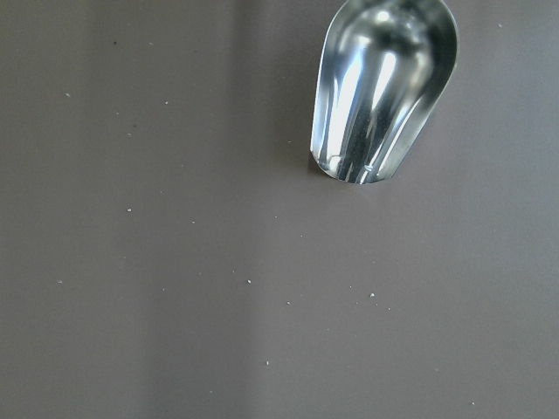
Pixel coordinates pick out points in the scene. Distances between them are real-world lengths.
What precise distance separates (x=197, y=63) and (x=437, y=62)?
191 millimetres

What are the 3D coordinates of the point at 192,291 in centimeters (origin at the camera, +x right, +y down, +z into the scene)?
(-7.4, 7.1, 34.0)

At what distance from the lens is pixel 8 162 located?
0.35 metres

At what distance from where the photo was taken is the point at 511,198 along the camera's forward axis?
0.33m

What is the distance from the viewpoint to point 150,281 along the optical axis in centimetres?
34.1

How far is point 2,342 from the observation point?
34.5 centimetres

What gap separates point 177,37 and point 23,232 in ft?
0.70

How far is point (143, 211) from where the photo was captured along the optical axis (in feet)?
1.12

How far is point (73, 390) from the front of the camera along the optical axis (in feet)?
1.12

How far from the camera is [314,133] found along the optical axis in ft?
1.03

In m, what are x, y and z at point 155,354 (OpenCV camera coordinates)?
(-0.105, 0.124, 0.340)

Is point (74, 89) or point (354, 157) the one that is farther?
point (74, 89)

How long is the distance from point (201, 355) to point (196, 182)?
5.75 inches

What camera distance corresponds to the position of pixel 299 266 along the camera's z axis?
337 millimetres

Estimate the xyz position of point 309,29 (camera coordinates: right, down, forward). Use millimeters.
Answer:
(24, -150, 337)

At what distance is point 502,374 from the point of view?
33.0 cm

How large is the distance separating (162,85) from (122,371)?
0.24 meters

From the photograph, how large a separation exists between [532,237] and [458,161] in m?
0.09

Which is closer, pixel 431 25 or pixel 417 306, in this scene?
pixel 431 25

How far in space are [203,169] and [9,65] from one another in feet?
0.63
